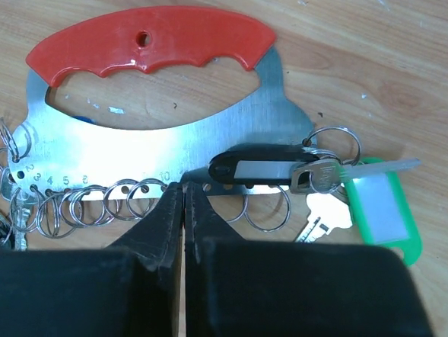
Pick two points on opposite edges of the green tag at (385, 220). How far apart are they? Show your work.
Actual span ≈ 2.1 cm
Opposite edges: (360, 230), (410, 211)
Span in pixels = √((410 − 360)² + (230 − 211)²) = 53 px
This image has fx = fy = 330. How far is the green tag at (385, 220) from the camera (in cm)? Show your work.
Distance from the camera = focal length × actual span ÷ span in pixels = 330 × 2.1 ÷ 53 = 13.1 cm
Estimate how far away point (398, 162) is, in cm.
13.8
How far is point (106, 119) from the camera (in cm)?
16.3
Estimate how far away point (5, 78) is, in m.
0.168
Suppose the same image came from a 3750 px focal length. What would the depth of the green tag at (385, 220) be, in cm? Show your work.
Distance from the camera = focal length × actual span ÷ span in pixels = 3750 × 2.1 ÷ 53 = 148.6 cm
